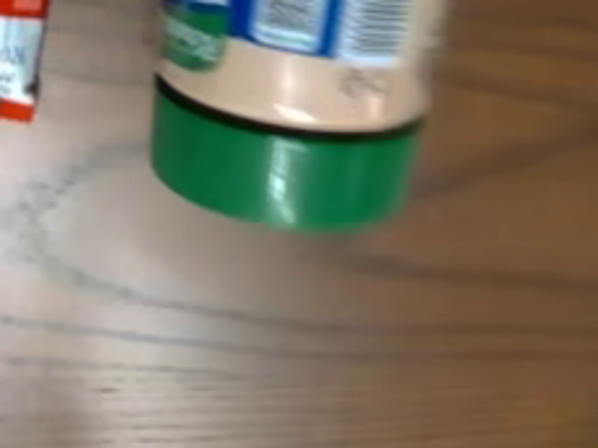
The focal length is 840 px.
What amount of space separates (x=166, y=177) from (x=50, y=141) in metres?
0.057

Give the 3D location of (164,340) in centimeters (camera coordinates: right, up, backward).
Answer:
(-4.4, -3.8, -27.5)

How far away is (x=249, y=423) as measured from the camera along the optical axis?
298 millimetres

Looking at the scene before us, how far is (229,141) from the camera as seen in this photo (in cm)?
18.1

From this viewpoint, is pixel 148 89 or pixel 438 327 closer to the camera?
pixel 148 89

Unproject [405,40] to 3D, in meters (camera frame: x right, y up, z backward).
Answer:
(0.022, 0.039, -0.177)

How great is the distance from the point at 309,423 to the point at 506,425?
0.077 metres

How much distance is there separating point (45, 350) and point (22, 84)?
0.093 m

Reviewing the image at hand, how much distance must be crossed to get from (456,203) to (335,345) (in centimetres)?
6.4

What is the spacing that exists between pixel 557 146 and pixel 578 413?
0.114 metres

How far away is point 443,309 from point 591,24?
104mm

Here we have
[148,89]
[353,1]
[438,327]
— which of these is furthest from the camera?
[438,327]

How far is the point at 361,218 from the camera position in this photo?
0.195 m

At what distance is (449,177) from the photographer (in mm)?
268

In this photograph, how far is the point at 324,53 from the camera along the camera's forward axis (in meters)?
0.172

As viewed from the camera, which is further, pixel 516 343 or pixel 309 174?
pixel 516 343

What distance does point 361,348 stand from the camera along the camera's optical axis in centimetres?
29.3

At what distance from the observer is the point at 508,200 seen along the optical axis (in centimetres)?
27.7

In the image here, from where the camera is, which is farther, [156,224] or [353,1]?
[156,224]

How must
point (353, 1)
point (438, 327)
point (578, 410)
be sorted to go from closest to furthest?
point (353, 1) < point (438, 327) < point (578, 410)

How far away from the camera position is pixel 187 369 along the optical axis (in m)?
0.283

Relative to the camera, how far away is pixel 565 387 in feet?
1.050

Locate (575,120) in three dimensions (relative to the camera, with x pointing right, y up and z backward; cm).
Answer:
(8.7, 3.3, -26.8)
